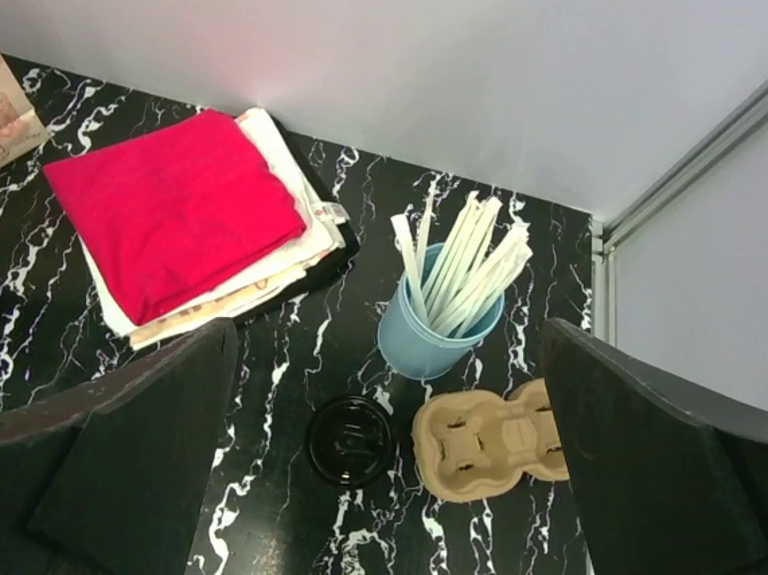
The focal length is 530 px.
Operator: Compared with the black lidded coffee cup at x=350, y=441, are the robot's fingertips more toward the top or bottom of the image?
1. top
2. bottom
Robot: 1
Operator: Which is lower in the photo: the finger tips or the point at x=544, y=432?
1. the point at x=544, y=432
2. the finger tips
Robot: 1
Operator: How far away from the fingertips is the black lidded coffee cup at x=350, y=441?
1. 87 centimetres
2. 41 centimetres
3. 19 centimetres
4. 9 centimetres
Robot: 2
